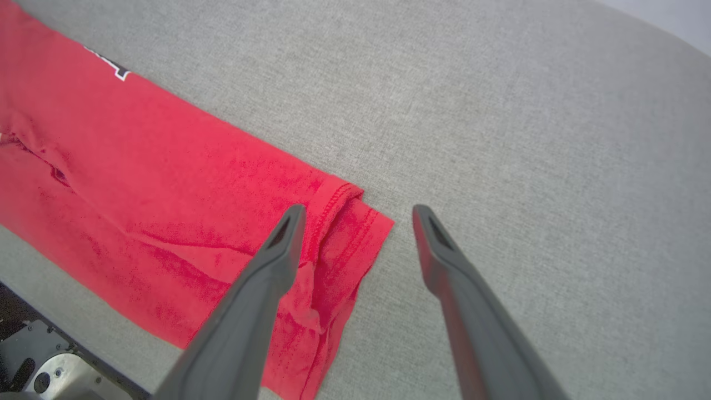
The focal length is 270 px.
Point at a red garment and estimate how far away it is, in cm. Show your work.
Pixel: (149, 193)
Opposite edges: (103, 298), (203, 112)
Size in the image = sqrt((203 - 103)^2 + (298 - 112)^2) = 211 px
Physical size ≈ 14.3 cm
Distance = focal length * physical size / size in the image = 270 * 14.3 / 211 = 18.3 cm
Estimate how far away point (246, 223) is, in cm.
17.8
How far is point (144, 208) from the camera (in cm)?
18.3
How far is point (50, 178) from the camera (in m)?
0.190
